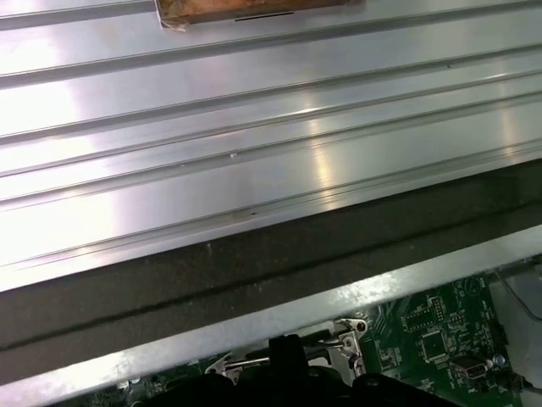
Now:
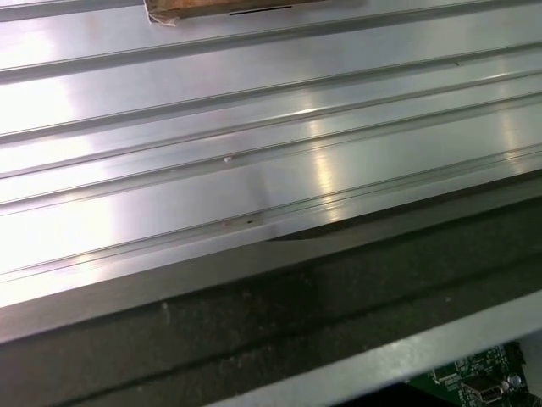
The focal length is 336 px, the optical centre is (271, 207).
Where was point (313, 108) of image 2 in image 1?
[313, 107]
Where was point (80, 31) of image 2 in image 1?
[93, 37]
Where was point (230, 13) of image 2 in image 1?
[236, 20]
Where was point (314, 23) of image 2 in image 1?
[313, 27]
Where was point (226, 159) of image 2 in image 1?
[232, 155]
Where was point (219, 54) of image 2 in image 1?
[223, 57]
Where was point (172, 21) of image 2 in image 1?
[182, 27]
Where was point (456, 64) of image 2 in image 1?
[449, 66]
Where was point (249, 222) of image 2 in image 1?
[253, 214]
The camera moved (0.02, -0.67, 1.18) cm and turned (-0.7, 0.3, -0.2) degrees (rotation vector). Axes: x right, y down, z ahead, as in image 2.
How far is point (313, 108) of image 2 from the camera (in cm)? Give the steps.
Match in image 1: (313, 107)
Lens distortion: small
With the camera's turn undone = (313, 107) rotated by (0.7, -0.3, 0.2) degrees = (312, 103)
Shift in y = 103 − 108 = -5 px, too small to triangulate
Depth by eye ≈ 23.2 cm
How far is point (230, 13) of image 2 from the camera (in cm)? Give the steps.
Match in image 1: (236, 20)
Lens distortion: small
With the camera's turn undone = (236, 20) rotated by (0.7, -0.3, 0.2) degrees = (235, 14)
Shift in x = 235 − 230 = 5 px, too small to triangulate
Depth by eye ≈ 22.4 cm
